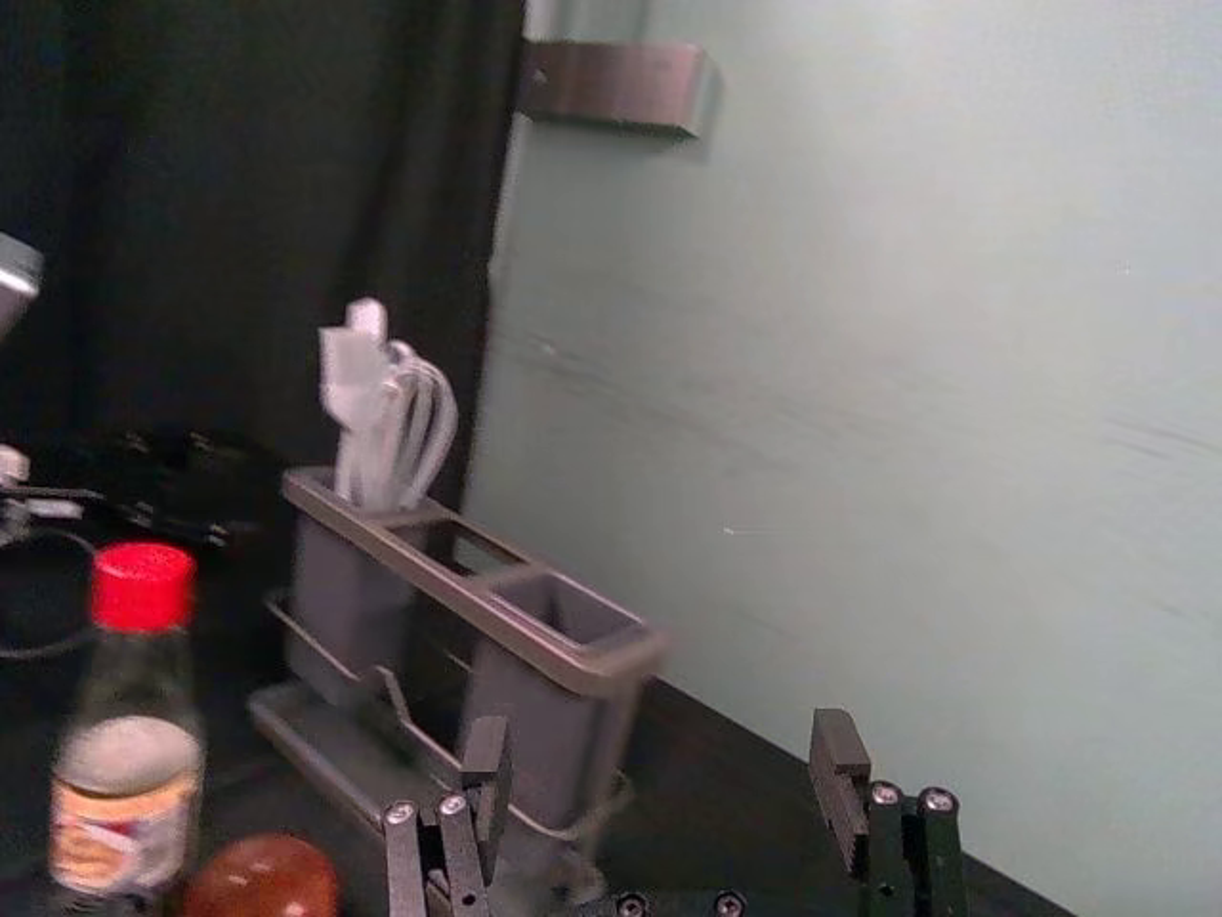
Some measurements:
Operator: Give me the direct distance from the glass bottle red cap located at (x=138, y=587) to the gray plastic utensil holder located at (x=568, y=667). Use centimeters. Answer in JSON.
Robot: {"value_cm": 15.8}
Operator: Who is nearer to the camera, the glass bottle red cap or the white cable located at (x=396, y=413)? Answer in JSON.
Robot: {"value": "glass bottle red cap"}
